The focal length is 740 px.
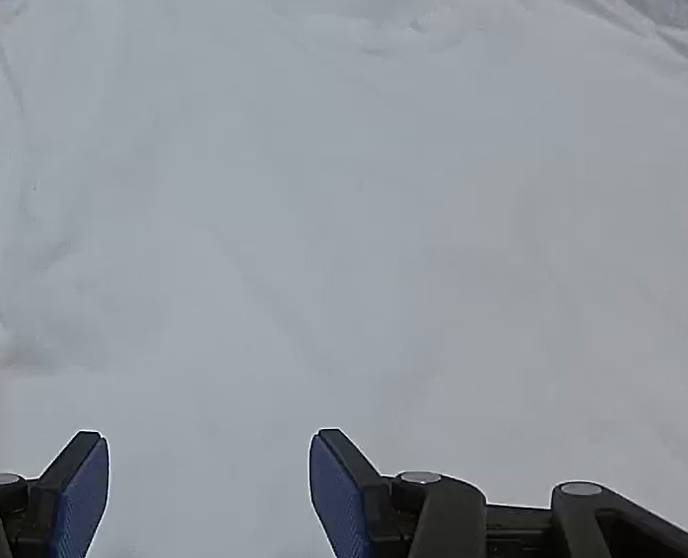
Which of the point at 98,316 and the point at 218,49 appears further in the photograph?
the point at 218,49

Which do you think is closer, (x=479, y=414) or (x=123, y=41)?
(x=479, y=414)

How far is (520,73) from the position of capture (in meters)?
0.392

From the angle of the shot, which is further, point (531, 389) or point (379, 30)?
point (379, 30)

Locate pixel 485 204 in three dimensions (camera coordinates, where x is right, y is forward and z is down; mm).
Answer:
(64, 325, -33)

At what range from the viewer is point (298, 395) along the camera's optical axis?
25.4 centimetres

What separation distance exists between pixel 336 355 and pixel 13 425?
0.116m

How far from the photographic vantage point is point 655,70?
17.08 inches

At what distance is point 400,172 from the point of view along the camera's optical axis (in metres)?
0.325

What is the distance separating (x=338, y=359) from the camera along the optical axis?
0.265m

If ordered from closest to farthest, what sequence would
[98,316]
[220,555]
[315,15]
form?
1. [220,555]
2. [98,316]
3. [315,15]

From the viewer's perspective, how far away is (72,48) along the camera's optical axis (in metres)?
0.334

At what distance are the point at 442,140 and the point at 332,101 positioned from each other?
0.055 meters

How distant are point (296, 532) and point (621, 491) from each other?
125 millimetres

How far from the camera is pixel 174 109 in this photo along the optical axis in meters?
0.321

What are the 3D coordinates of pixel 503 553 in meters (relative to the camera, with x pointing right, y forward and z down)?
(0.024, 0.100, 0.039)

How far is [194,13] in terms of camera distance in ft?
1.198

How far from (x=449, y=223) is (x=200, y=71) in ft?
0.457

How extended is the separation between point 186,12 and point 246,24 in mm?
33

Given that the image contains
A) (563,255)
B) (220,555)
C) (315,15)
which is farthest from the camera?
(315,15)

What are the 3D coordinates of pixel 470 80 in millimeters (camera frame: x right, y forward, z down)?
(69, 377, -104)

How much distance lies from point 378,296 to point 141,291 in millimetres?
90

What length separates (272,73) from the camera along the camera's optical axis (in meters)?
0.348
